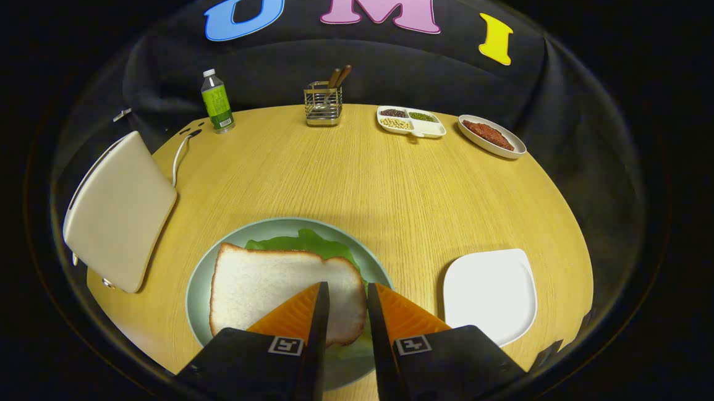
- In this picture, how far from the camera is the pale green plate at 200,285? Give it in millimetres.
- 148 mm from the camera.
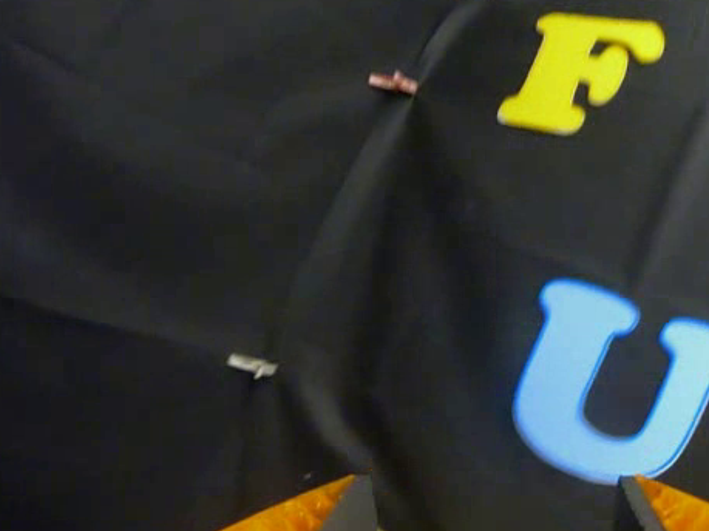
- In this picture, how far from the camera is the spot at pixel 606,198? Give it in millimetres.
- 746 mm from the camera.
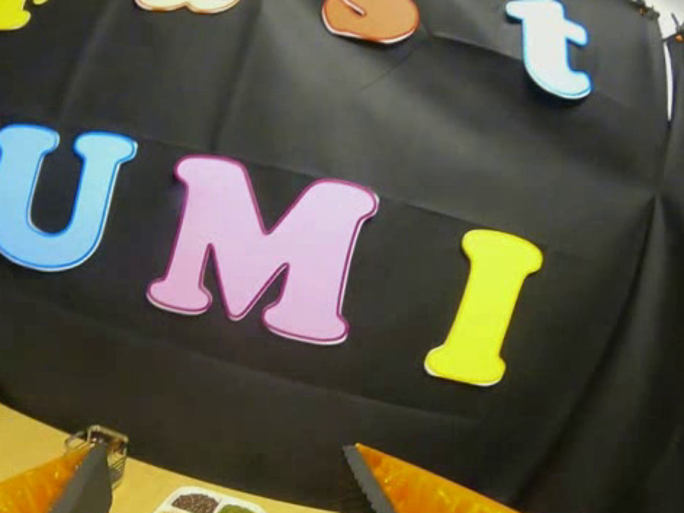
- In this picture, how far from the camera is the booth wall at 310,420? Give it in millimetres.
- 792 mm from the camera.
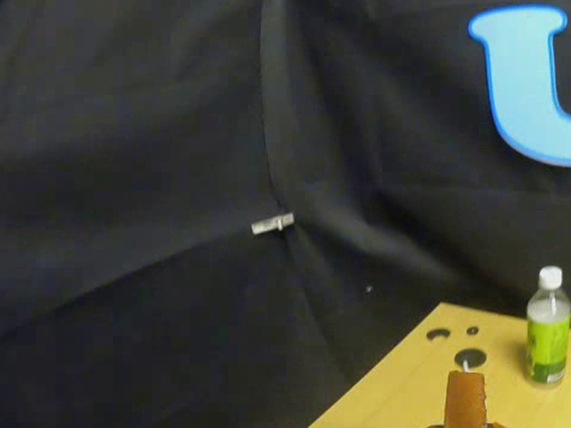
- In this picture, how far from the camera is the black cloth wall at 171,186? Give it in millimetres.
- 800 mm from the camera.
